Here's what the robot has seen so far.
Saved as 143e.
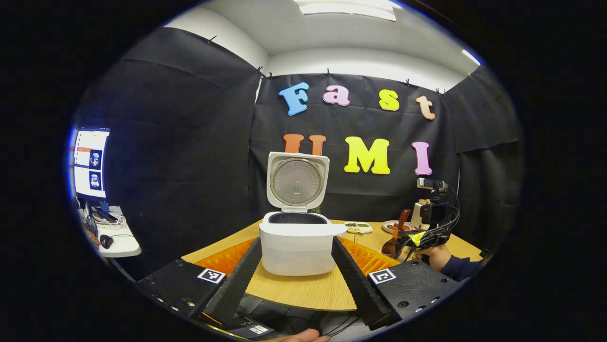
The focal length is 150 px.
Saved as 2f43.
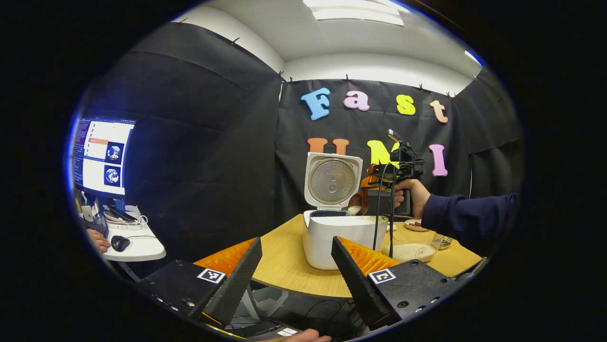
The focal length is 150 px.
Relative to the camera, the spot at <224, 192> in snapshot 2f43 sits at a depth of 84 cm.
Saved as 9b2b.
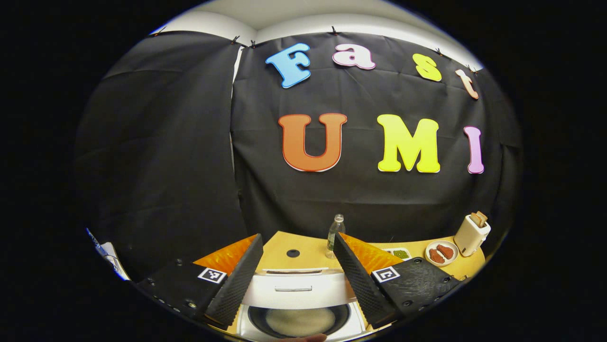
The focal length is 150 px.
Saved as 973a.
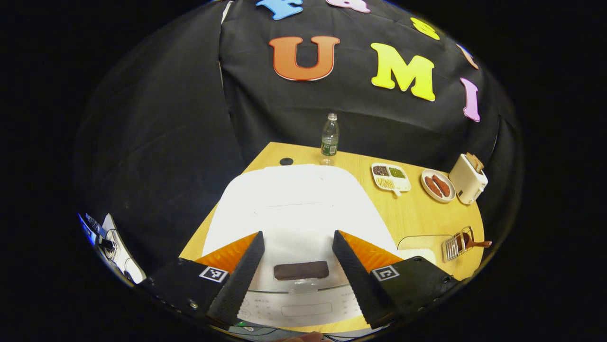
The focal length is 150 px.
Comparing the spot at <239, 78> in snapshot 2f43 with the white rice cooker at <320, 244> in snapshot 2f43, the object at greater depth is the spot at <239, 78> in snapshot 2f43.
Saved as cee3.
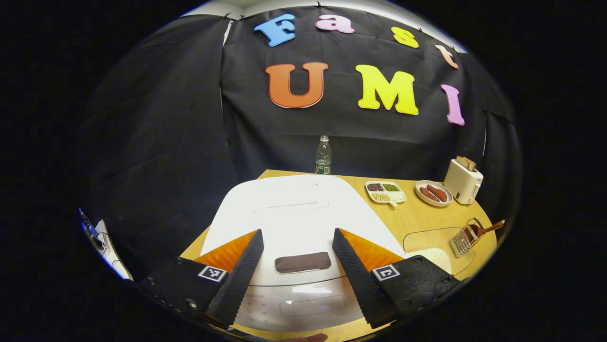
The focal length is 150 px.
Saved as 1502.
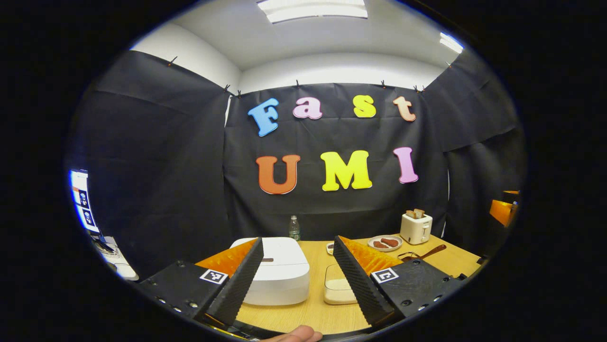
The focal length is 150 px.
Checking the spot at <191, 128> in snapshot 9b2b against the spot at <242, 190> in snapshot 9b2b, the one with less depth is the spot at <191, 128> in snapshot 9b2b.
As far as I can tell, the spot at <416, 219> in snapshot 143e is 68 cm from the camera.
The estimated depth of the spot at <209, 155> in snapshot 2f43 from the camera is 73 cm.
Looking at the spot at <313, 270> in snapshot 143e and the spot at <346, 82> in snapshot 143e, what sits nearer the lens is the spot at <313, 270> in snapshot 143e.
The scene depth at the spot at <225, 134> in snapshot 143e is 92 cm.
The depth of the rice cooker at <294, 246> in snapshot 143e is 31 cm.
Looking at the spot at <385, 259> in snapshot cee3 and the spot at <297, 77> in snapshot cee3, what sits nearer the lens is the spot at <385, 259> in snapshot cee3.
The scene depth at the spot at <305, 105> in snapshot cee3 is 66 cm.
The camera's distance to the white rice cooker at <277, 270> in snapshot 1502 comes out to 28 cm.
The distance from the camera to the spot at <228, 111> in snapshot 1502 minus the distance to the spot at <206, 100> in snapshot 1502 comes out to 27 cm.
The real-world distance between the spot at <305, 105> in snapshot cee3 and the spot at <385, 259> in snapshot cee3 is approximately 74 cm.
